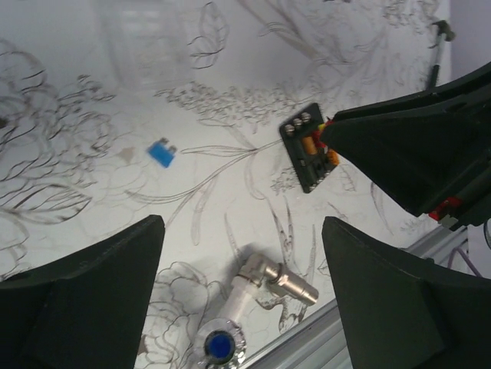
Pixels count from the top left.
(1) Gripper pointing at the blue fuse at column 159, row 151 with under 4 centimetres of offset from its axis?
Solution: no
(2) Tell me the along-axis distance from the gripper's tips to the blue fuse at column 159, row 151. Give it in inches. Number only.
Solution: 3.7
